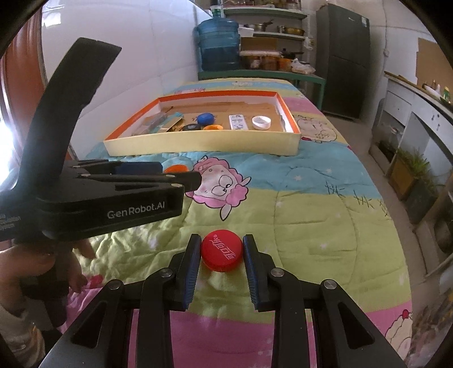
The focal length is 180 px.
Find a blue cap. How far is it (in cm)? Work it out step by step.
Position in the image: (205, 119)
Edges: (196, 121), (214, 117)
Apparent span = √((214 − 196)² + (121 − 117)²) = 18 px
Real span ≈ 3.0 cm
Distance from the camera = focal length × real span / apparent span = 180 × 3.0 / 18 = 30.0 cm
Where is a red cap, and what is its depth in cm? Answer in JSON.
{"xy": [220, 247], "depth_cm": 11.3}
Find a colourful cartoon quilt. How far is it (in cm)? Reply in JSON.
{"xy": [313, 210], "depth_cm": 15.1}
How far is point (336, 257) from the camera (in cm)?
11.5
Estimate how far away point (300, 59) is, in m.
1.52
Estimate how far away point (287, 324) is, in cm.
4.4
